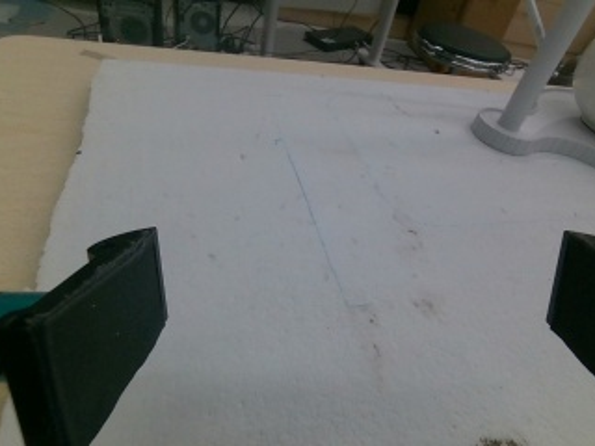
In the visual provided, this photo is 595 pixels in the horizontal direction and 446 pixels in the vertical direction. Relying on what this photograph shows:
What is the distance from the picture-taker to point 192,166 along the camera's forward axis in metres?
0.258

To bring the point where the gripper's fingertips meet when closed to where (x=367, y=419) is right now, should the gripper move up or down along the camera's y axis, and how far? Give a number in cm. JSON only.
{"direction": "down", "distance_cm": 7.2}

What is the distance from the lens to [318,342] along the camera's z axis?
182 millimetres

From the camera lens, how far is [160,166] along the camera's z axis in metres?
0.252

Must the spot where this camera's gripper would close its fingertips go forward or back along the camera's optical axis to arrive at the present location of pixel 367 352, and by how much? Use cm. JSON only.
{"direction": "forward", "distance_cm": 7.0}

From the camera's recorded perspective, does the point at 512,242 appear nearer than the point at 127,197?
No

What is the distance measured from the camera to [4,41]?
373 mm

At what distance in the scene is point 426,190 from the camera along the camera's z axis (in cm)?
28.2

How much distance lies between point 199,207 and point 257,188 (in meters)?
0.039

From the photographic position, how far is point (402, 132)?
33.7 cm

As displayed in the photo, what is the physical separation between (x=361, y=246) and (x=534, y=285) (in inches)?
4.18

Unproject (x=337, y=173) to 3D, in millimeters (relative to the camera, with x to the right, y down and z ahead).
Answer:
(28, -34, 278)

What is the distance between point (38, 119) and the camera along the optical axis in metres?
0.298

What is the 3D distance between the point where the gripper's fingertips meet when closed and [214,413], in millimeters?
90

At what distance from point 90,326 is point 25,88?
0.342 metres

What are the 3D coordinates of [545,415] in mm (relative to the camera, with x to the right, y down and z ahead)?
(111, 86, 174)

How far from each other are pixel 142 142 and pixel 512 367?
250 millimetres

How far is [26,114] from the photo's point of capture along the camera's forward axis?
0.301 m

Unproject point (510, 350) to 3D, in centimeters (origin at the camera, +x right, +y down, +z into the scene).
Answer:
(10.6, 6.4, 19.6)

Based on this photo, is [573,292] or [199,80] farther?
[199,80]

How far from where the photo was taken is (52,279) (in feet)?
0.607

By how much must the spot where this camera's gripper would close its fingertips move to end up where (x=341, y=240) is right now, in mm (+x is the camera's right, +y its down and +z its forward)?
(10, 3, 118)

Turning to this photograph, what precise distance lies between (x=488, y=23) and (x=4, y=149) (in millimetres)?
2352

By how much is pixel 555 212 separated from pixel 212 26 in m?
1.494

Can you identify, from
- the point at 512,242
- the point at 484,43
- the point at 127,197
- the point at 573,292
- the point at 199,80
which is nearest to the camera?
the point at 573,292

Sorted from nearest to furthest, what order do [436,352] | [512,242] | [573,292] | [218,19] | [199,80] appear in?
[573,292] < [436,352] < [512,242] < [199,80] < [218,19]

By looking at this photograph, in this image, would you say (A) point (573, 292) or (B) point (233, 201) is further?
(B) point (233, 201)
